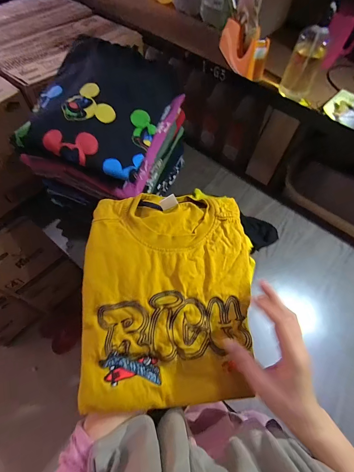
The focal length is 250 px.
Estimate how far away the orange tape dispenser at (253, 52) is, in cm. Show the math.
Edges: (258, 27), (242, 76)
True size ≈ 13.8 cm
Apparent size = √((258 - 242)² + (76 - 27)²) = 52 px
Depth = focal length × true size / apparent size = 250 × 13.8 / 52 = 66.3 cm
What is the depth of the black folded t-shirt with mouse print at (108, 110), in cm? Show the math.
Edges: (133, 48), (67, 163)
True size ≈ 27.3 cm
Apparent size = √((133 - 67)² + (163 - 48)²) = 133 px
Depth = focal length × true size / apparent size = 250 × 27.3 / 133 = 51.3 cm
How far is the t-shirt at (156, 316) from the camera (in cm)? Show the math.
Edges: (168, 195), (168, 407)
True size ≈ 29.5 cm
Apparent size = 407 - 195 = 212 px
Depth = focal length × true size / apparent size = 250 × 29.5 / 212 = 34.8 cm
